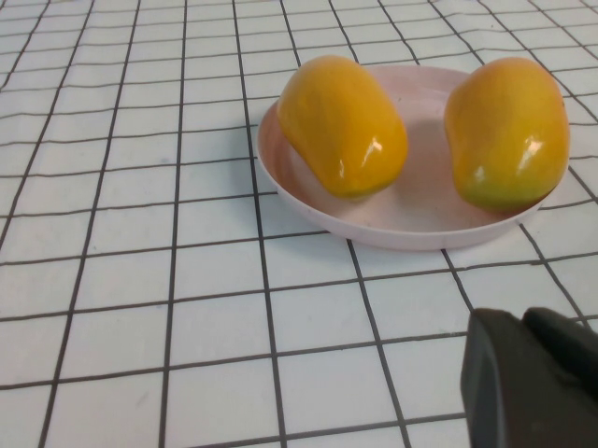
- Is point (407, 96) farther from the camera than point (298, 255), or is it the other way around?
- Point (407, 96) is farther.
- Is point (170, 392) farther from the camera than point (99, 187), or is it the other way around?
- Point (99, 187) is farther.
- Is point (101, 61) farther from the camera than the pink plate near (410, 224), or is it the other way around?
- Point (101, 61) is farther.
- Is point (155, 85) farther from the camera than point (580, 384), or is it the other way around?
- Point (155, 85) is farther.
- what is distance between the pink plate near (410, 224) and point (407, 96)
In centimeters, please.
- Best guess: 13.8cm.
